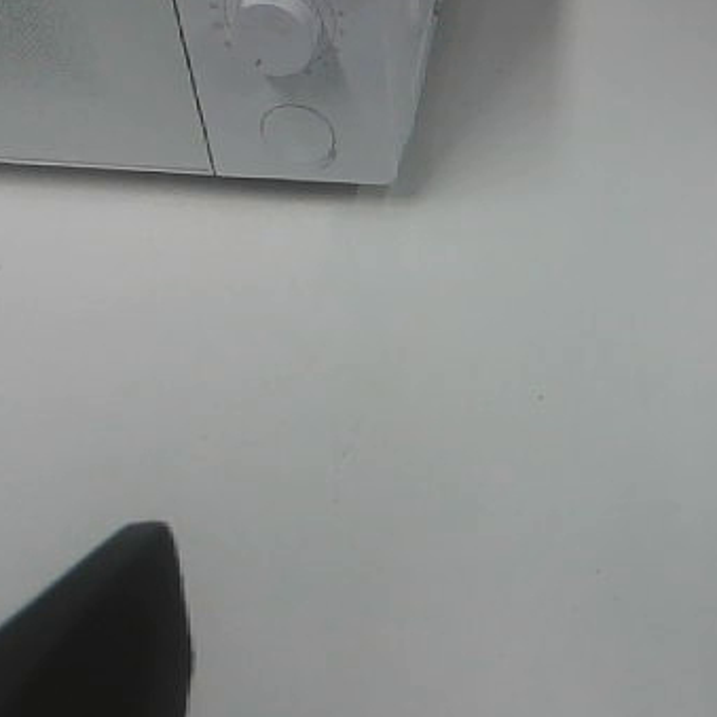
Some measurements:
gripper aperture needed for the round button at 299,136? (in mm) Maybe 35 millimetres.
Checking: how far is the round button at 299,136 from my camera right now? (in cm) It's 51 centimetres away.
